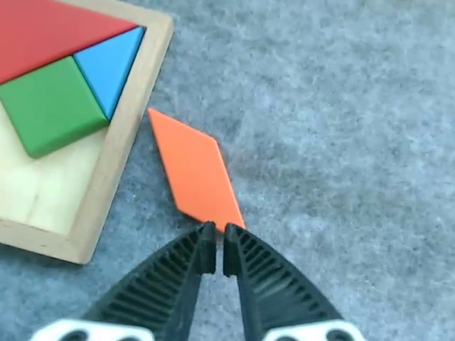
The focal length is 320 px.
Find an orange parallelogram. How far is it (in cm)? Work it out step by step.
Pixel: (195, 168)
Opposite edges: (167, 177), (223, 158)
Span in pixels = √((223 − 167)² + (177 − 158)²) = 59 px
Actual span ≈ 2.5 cm
Distance from the camera = focal length × actual span / span in pixels = 320 × 2.5 / 59 = 13.6 cm
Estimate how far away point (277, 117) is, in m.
0.158
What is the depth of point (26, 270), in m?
0.133
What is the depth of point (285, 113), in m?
0.159
